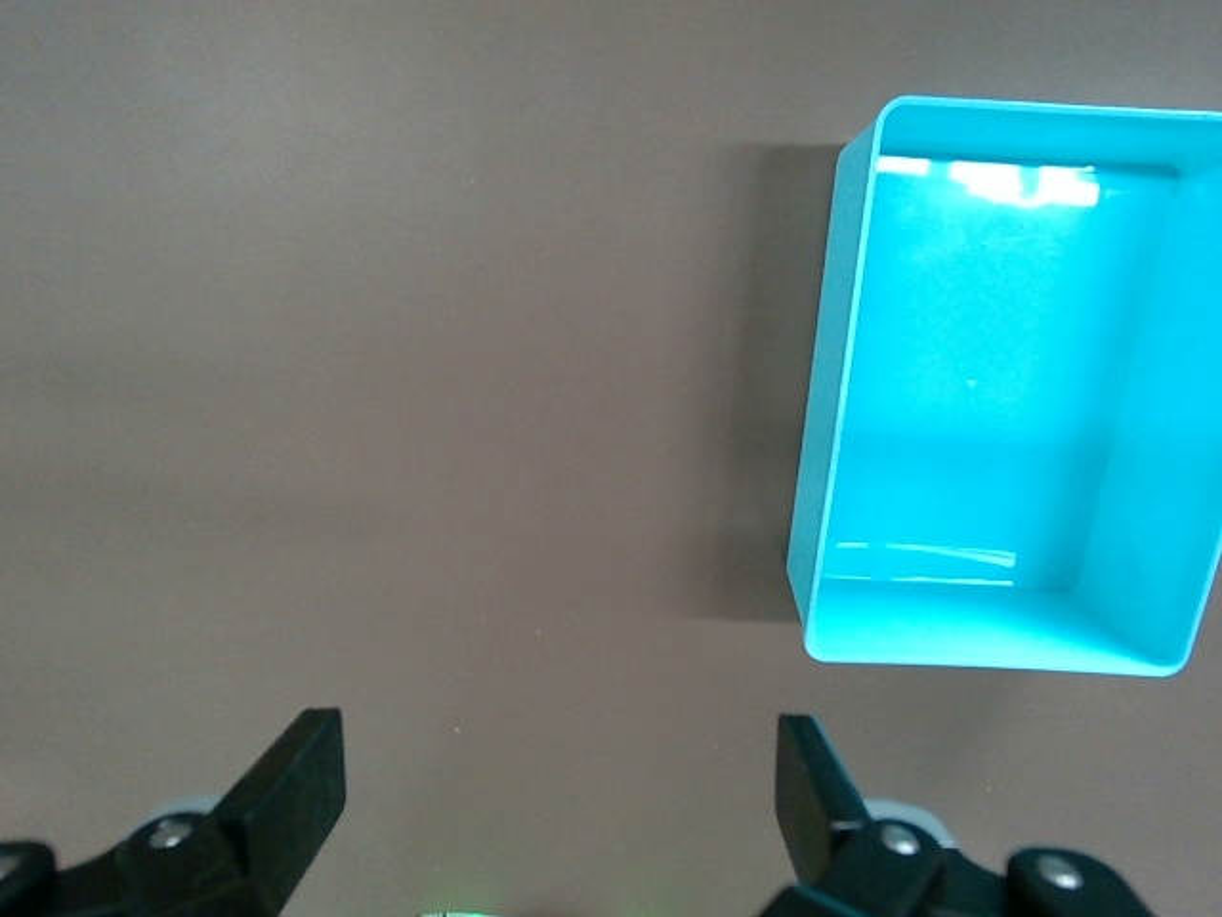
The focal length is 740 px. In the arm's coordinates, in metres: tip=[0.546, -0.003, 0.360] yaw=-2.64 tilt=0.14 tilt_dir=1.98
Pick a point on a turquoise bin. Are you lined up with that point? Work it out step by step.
Turquoise bin: at (825, 478)
Spot straight below the gripper: (601, 415)
Gap right in the picture ~ 0.132 m
Gap up in the picture ~ -0.020 m
Picture right, in the arm's axes = (cos(yaw), sin(yaw)) = (cos(-2.64), sin(-2.64)) = (-0.877, -0.481)
Picture up, in the arm's axes = (-sin(yaw), cos(yaw)) = (0.481, -0.877)
Move = gap right * picture right + gap up * picture up = 0.132 * (-0.877, -0.481) + (-0.020) * (0.481, -0.877) = (-0.125, -0.046) m
New position = tip + move = (0.546, -0.003) + (-0.125, -0.046) = (0.421, -0.049) m
Length of the move = sqrt((-0.125)**2 + (-0.046)**2) = 0.133 m
Lined up (within 0.02 m)? 0.133 >= 0.02, so no
